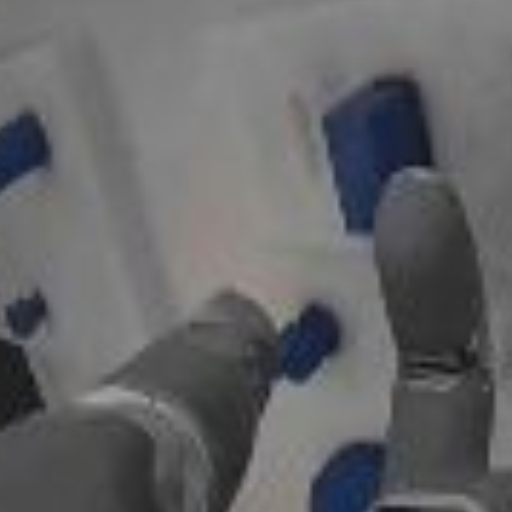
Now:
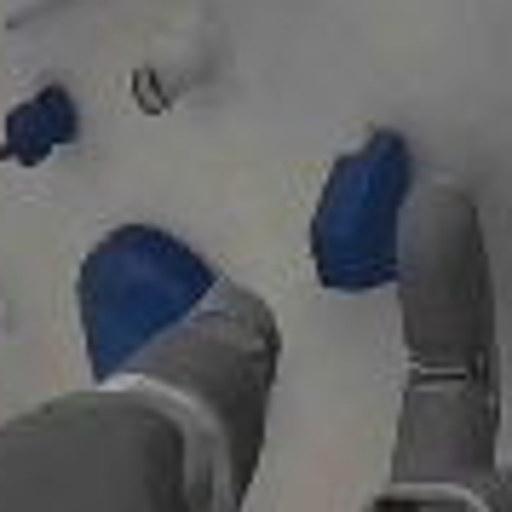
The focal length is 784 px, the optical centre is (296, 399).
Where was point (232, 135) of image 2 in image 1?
out of view
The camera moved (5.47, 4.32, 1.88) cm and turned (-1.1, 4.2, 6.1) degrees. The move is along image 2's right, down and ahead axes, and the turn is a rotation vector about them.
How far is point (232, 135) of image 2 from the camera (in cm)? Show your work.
In image 1: out of view, so can't triangulate
Estimated depth ≈ 17.1 cm
